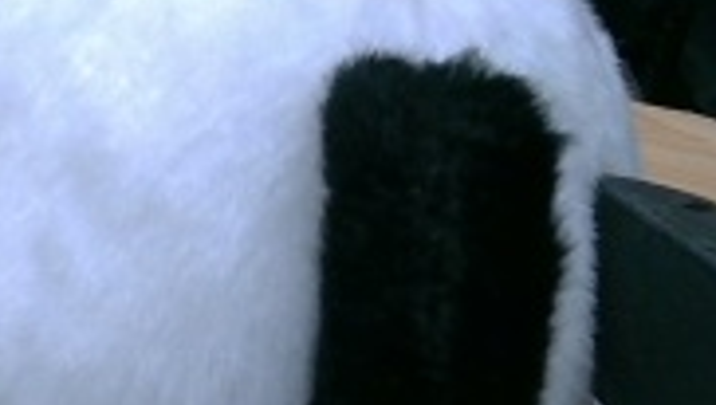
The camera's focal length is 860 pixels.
From where this photo was taken, how far away is point <60, 300>, in mm? No need to be exact.
Answer:
about 75mm
Point <119, 292> is how far from the camera, in mm? No need to be exact.
Answer:
about 75mm
how far apart point <253, 257> and point <411, 265>
In mm, please. No need to be exact.
Answer:
about 14mm
Find the distance between point <119, 292> and point <619, 210>. In mm, please. No need to be exact.
Answer:
about 49mm
